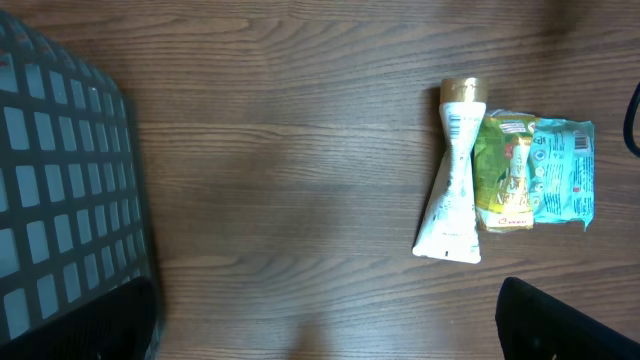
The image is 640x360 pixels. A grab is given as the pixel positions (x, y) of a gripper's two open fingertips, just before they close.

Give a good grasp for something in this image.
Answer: [[430, 172], [474, 176]]

